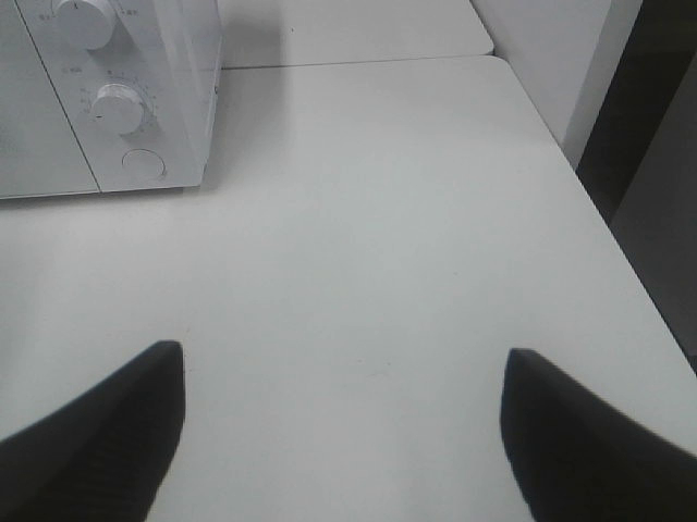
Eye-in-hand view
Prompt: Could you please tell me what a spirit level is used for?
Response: A spirit level is used to check whether a surface is perfectly horizontal or vertical.

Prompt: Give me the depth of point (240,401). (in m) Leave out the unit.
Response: 0.374

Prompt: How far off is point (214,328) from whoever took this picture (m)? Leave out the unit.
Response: 0.414

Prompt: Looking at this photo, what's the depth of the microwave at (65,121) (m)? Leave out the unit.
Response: 0.442

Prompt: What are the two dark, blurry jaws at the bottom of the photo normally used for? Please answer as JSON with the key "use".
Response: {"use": "gripping and holding objects"}

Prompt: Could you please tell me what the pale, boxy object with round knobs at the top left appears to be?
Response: A microwave oven

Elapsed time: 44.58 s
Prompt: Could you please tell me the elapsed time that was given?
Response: 44.58 s

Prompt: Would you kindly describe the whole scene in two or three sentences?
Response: A mostly empty white surface fills the view, with part of a white microwave with round knobs at the top left. Two dark, blurry gripper fingers reach in from the bottom corners. A dark area lies beyond the surface on the right.

